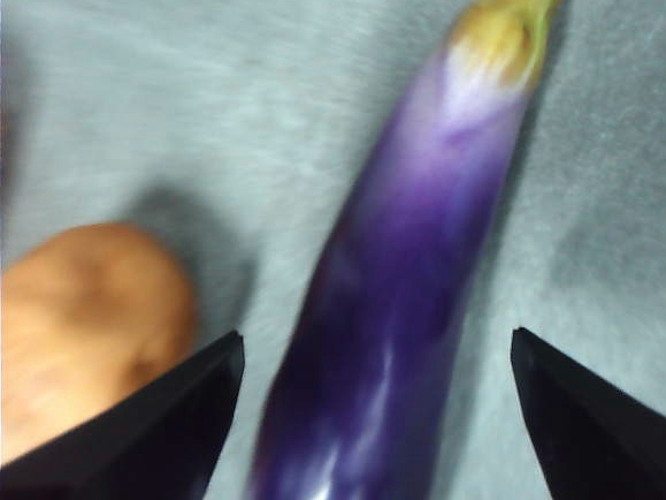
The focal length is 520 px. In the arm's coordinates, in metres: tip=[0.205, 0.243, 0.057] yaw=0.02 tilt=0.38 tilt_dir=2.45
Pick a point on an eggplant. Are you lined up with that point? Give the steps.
Eggplant: at (403, 281)
Going straight down, the gripper lands at: (381, 346)
Offset right in the picture ≈ 0.007 m
Offset up in the picture ≈ 0.019 m
Picture right, in the arm's axes = (cos(yaw), sin(yaw)) = (cos(0.02), sin(0.02)) = (1.000, 0.020)
Picture up, in the arm's axes = (-sin(yaw), cos(yaw)) = (-0.020, 1.000)
Move = offset right × picture right + offset up × picture up = 0.007 × (1.000, 0.020) + 0.019 × (-0.020, 1.000) = (0.007, 0.019) m
Goal = tip + move = (0.205, 0.243) + (0.007, 0.019) = (0.212, 0.262) m
Length of the move = √(0.007² + 0.019²) = 0.02025 m
Lined up (within 0.02 m)? 0.02025 ≥ 0.02, so no
